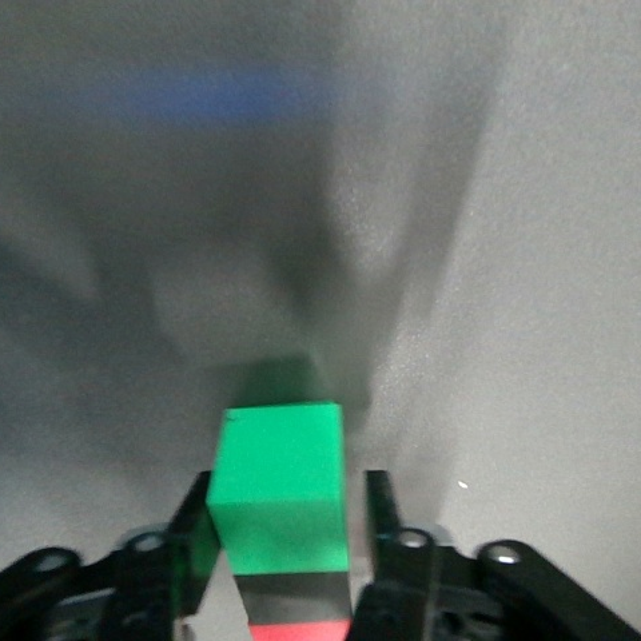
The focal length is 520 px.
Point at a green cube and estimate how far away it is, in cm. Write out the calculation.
Pixel: (277, 481)
Edges: (272, 406), (279, 571)
Size in the image = sqrt((279 - 272)^2 + (571 - 406)^2) = 165 px
Real size: about 4.5 cm
Depth = focal length * real size / size in the image = 520 * 4.5 / 165 = 14.2 cm
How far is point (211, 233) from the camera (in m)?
0.126
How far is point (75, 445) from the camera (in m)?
0.167
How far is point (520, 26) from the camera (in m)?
0.102
